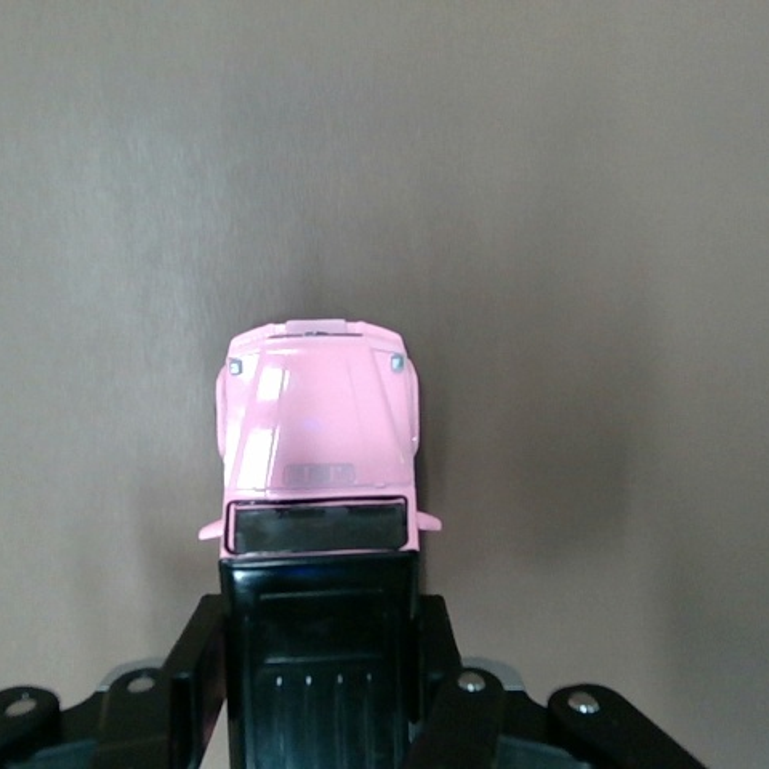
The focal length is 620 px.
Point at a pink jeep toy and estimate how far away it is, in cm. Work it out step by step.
Location: (318, 399)
Opposite edges: (312, 321), (320, 552)
Apparent span = √((320 − 312)² + (552 − 321)²) = 231 px
True span ≈ 5.3 cm
Distance = focal length × true span / apparent span = 620 × 5.3 / 231 = 14.2 cm
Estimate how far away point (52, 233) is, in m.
0.164
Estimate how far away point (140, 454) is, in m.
0.170
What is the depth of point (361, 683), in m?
0.133
